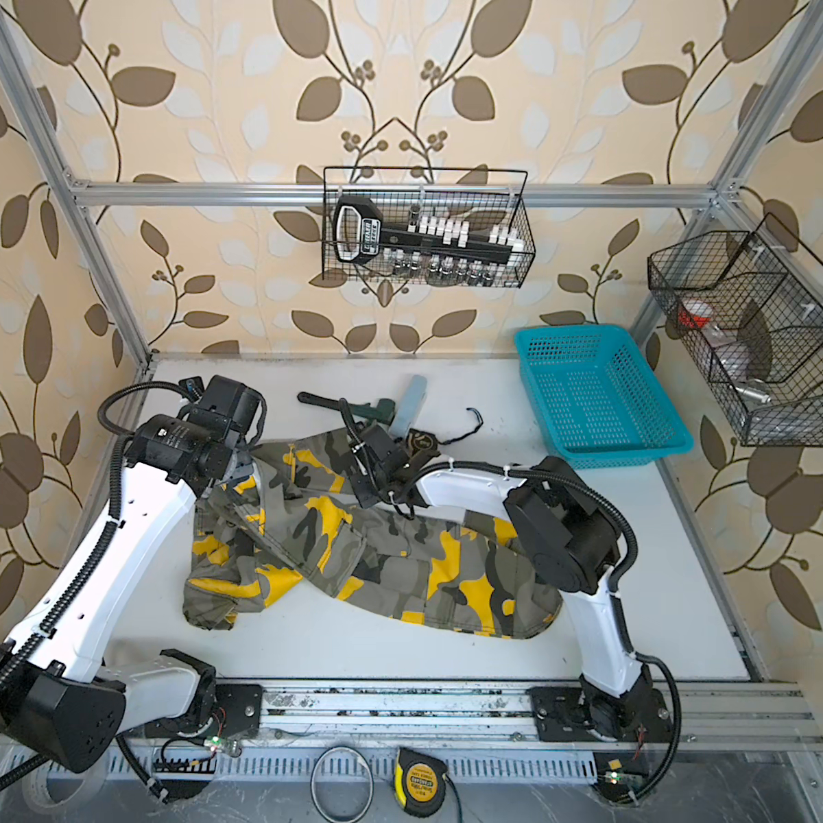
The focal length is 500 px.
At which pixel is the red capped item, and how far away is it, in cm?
(697, 313), 82.1 cm
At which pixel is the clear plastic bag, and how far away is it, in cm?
(741, 365), 81.4 cm
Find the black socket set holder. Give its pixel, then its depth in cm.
(362, 230), 85.9 cm
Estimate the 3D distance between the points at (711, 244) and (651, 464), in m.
0.435
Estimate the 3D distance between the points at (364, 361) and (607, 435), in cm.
56.7
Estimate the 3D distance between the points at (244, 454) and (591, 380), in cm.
87.5
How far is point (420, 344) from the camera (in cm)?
124.5
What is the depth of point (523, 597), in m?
0.813
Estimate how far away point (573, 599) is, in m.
0.579
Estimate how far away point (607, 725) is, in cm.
65.9
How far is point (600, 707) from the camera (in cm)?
65.5
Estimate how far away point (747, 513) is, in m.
0.889
